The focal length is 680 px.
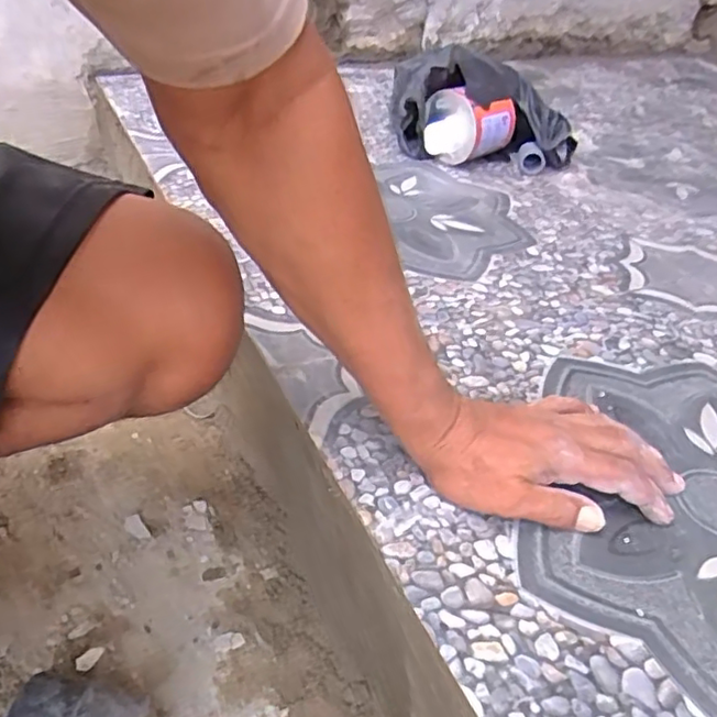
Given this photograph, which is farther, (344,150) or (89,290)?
(89,290)

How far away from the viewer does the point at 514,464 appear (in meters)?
0.43

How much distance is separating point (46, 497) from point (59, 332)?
12.65 inches

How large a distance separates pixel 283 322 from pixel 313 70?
29.3 centimetres

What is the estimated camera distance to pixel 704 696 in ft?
1.21

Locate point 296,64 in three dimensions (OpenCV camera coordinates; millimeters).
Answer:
(-31, -149, 342)

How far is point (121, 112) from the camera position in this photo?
103.4cm

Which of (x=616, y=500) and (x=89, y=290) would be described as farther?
(x=616, y=500)

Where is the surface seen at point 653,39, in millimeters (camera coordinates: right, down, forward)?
(741, -802, 1700)

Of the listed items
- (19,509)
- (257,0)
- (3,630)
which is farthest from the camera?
(19,509)

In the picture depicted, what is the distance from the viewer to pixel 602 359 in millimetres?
622

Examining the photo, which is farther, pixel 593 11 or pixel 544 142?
pixel 593 11

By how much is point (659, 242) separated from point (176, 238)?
0.62 meters

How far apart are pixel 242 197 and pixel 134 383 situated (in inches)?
6.23

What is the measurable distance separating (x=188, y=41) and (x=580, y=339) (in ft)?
1.53

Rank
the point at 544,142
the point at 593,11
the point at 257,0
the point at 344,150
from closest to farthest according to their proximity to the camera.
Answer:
1. the point at 257,0
2. the point at 344,150
3. the point at 544,142
4. the point at 593,11

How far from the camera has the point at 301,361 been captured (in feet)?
1.90

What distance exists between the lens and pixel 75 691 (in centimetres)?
46.1

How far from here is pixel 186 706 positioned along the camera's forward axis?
524mm

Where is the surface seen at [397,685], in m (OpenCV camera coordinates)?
(0.026, 0.220, 0.456)

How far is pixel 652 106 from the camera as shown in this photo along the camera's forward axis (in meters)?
1.35

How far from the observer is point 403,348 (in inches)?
16.59

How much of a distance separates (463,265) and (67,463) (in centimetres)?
46.8
